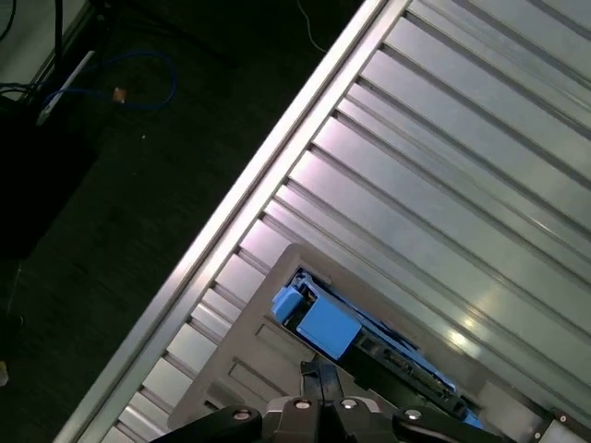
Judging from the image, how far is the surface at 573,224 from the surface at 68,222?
Approx. 128.5cm
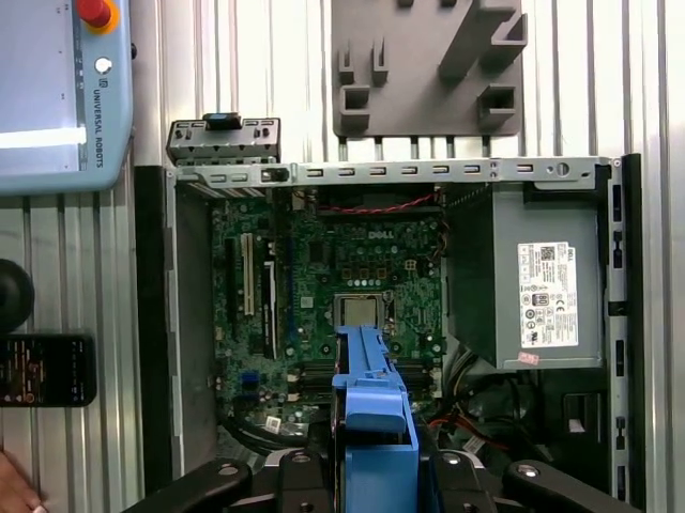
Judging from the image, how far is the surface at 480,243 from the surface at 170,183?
Approx. 24.3cm
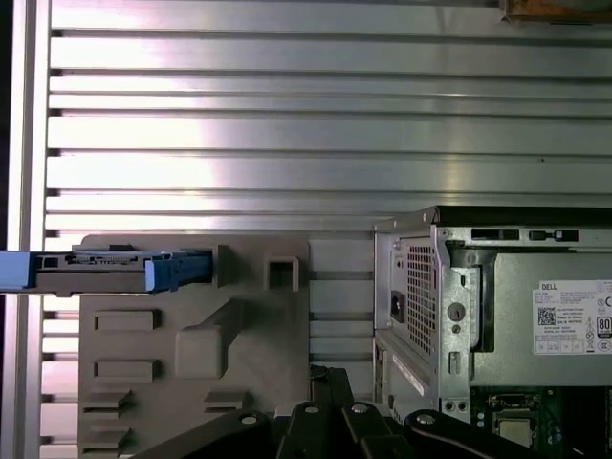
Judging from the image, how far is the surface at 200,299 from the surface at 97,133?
Approx. 19.4cm
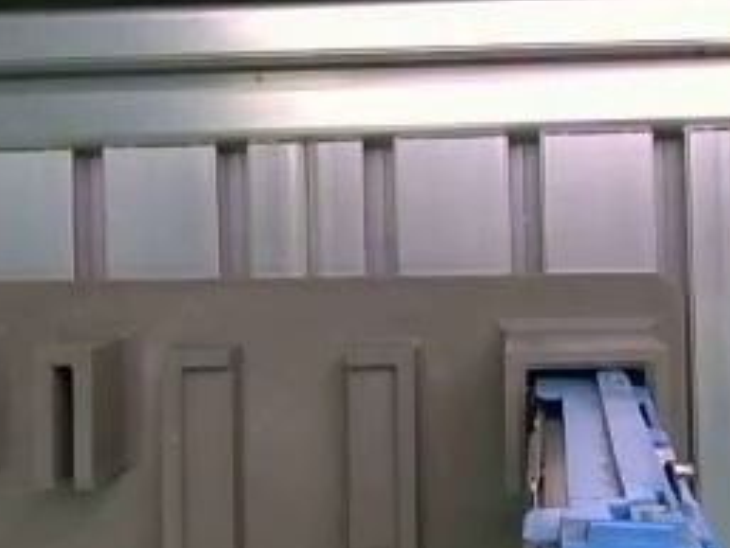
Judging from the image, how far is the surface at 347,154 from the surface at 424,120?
Approx. 2.3cm
